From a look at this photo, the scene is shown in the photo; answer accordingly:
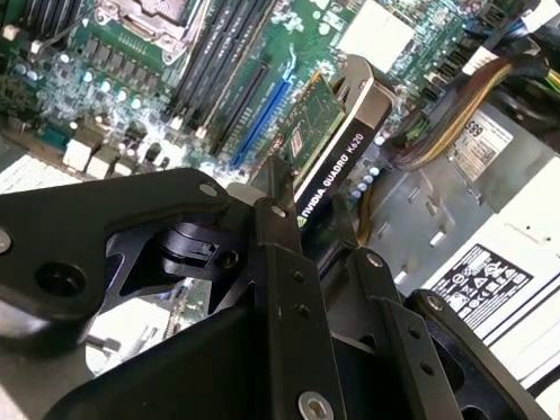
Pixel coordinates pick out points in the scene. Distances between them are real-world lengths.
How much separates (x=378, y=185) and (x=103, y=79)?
249mm

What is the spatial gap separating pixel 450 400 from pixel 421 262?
23.0 cm

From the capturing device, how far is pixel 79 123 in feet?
1.232

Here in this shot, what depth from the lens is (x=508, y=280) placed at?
0.281 meters

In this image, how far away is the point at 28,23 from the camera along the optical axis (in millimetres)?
337

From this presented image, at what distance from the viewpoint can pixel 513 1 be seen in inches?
12.93

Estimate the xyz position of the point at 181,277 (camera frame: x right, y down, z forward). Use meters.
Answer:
(-0.025, 0.017, 0.113)

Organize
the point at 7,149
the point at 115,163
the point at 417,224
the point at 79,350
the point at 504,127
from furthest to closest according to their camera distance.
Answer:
the point at 115,163
the point at 7,149
the point at 417,224
the point at 504,127
the point at 79,350

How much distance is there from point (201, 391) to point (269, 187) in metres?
0.075

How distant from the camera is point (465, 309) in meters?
0.292

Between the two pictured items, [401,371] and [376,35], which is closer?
[401,371]

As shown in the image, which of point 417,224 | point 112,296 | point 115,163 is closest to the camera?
point 112,296

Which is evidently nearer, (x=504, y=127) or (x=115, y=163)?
(x=504, y=127)

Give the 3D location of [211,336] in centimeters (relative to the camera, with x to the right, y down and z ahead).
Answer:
(-1.2, 2.1, 7.5)

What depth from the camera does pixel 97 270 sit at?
0.237 ft

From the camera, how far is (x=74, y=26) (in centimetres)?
33.9

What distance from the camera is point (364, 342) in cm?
9.8

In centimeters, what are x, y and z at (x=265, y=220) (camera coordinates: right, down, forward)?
(-0.4, 0.3, 11.2)

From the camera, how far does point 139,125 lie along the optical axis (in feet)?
1.246

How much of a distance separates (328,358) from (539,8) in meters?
0.301

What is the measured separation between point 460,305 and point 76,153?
31.3 cm

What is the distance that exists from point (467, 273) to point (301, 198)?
178 mm
